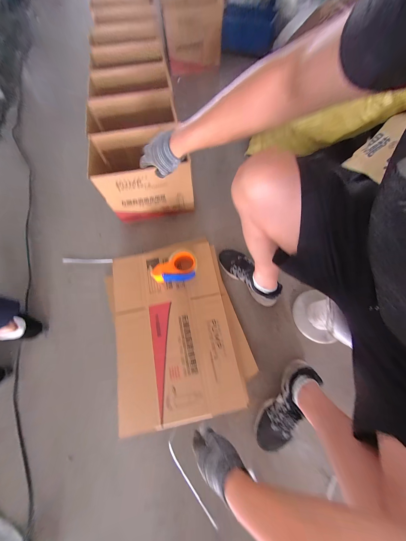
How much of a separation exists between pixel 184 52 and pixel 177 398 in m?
2.015

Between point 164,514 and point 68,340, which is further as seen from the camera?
point 68,340

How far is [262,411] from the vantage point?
578 millimetres

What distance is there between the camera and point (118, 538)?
1.680 ft

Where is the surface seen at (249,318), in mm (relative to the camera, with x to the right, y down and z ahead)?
(184, 190, 678)

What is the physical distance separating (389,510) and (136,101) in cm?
123.7

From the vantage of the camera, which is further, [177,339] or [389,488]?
[177,339]

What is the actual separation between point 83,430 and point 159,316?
0.475m

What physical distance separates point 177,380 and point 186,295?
26.4 centimetres

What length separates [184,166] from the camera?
2.011 ft

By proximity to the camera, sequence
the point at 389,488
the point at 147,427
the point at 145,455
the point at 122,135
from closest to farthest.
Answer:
the point at 389,488, the point at 147,427, the point at 145,455, the point at 122,135

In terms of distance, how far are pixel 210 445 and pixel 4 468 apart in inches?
29.57

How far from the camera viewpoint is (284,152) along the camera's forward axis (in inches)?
11.49

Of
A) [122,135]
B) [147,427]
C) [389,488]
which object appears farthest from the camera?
[122,135]

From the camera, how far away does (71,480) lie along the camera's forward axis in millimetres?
539

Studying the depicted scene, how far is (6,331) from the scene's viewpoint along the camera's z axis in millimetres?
584

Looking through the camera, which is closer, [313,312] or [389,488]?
[389,488]

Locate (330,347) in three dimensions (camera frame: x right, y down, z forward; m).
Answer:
(0.493, 0.298, 0.666)

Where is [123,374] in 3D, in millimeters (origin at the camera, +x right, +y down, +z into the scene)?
(-230, 303, 499)

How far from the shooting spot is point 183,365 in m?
0.542

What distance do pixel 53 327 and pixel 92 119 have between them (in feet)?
2.940

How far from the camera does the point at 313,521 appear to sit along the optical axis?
8.21 inches

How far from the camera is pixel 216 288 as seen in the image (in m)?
0.632
